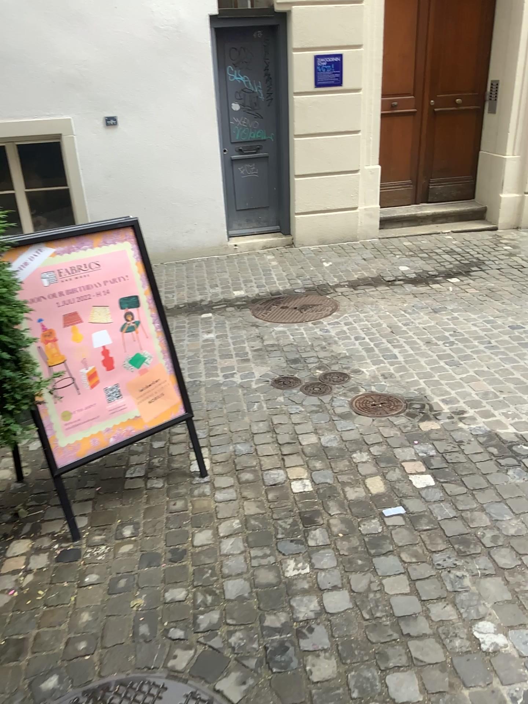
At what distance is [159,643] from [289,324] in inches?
112

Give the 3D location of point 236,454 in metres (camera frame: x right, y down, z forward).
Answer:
(-0.12, 0.51, 2.75)

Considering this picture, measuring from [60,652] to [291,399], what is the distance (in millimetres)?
1755

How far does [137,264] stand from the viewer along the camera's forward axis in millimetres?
2432

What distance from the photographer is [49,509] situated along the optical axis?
2.47 m

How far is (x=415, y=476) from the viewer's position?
8.17 feet

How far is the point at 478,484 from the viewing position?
7.86 feet

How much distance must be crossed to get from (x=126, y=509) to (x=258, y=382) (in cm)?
125

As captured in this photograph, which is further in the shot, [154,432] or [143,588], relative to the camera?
[154,432]

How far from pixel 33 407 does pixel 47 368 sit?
0.65 ft

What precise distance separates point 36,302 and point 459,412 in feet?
6.75

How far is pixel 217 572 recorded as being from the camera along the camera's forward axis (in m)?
2.05

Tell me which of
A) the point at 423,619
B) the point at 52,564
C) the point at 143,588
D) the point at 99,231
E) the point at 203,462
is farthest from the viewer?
the point at 203,462

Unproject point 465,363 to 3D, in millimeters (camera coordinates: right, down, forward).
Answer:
(1207, 112, 3500)

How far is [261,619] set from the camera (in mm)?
1850

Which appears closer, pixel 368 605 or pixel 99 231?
pixel 368 605

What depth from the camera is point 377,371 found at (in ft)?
11.5

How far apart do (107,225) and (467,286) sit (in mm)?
3422

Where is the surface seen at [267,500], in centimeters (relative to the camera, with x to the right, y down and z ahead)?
(2, 64, 241)

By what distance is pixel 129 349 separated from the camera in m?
2.40

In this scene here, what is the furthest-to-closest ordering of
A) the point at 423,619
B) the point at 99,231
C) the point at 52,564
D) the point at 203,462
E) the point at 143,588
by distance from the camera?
the point at 203,462, the point at 99,231, the point at 52,564, the point at 143,588, the point at 423,619

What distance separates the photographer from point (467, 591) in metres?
1.90

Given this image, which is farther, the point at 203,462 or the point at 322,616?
the point at 203,462
